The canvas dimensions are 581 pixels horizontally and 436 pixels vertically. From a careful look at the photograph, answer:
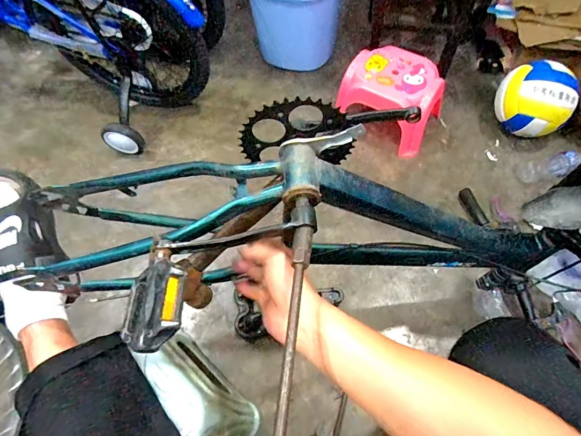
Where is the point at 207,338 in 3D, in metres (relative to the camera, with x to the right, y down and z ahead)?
(-0.187, 0.277, 0.870)

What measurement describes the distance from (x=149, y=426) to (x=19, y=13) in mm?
1066

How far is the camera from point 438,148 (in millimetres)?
1070

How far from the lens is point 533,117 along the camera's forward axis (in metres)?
0.965

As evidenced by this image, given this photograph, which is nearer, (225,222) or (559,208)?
(225,222)

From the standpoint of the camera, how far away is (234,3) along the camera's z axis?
44.02 inches

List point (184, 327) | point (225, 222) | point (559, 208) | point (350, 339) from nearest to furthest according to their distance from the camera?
point (350, 339), point (225, 222), point (559, 208), point (184, 327)

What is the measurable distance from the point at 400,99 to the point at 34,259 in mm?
879

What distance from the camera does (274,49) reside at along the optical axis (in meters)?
1.219

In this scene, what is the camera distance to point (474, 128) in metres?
1.115

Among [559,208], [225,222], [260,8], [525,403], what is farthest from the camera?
[260,8]

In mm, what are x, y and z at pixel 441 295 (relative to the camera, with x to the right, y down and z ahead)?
(364, 186, 869)

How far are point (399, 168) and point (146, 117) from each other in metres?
0.774

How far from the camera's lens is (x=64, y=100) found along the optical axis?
4.088ft

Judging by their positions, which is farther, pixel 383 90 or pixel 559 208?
pixel 383 90

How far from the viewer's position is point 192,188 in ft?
3.353

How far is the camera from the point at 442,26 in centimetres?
115.6

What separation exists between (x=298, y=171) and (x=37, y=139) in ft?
3.476

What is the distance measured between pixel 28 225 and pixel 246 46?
863mm

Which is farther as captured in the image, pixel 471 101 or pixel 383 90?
pixel 471 101

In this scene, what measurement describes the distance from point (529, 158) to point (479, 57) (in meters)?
0.419

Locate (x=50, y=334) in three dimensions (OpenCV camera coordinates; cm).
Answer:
(-36.2, 17.7, 59.3)

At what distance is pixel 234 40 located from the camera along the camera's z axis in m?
1.192
